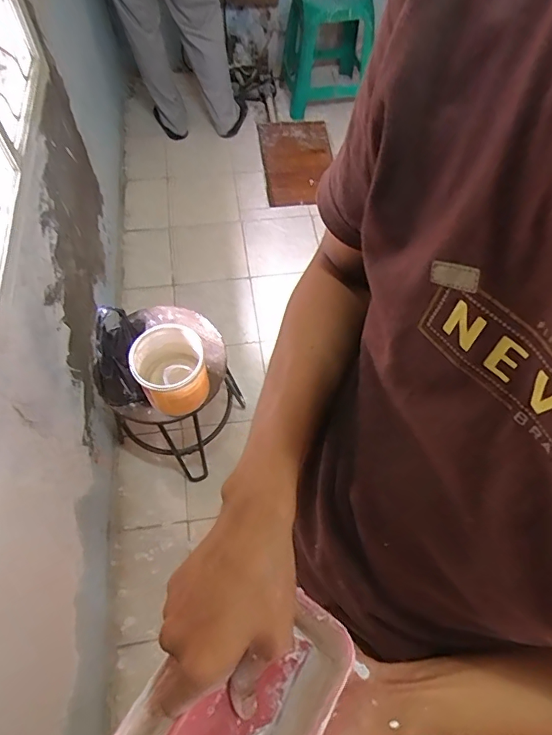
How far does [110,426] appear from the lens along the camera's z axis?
1.485 m

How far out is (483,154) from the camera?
8.03 inches

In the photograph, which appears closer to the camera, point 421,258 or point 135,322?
point 421,258

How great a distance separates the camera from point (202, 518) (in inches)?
55.94

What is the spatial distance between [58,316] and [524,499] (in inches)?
46.34

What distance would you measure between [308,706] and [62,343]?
3.475 ft

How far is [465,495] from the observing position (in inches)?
10.97

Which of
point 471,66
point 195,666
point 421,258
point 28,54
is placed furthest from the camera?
point 28,54

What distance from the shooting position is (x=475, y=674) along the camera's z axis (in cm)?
35.3

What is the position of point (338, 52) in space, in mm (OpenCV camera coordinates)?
(316, -1585, 2396)

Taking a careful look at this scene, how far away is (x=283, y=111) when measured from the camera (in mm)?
2523

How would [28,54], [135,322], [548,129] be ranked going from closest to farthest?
[548,129]
[135,322]
[28,54]

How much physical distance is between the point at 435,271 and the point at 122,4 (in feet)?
6.974

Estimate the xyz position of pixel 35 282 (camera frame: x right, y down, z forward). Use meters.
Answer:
(-0.554, -0.195, 1.097)

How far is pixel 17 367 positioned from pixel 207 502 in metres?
0.723

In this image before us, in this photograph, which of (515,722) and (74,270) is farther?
(74,270)

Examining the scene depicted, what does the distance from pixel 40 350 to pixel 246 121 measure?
6.056ft

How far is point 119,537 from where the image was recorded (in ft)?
4.683

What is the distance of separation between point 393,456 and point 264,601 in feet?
0.408

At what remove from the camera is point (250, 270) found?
1.931 m

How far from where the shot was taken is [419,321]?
0.841 feet

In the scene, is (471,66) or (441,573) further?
(441,573)

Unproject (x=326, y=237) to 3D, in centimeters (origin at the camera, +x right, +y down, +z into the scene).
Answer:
(4.6, -11.8, 43.3)
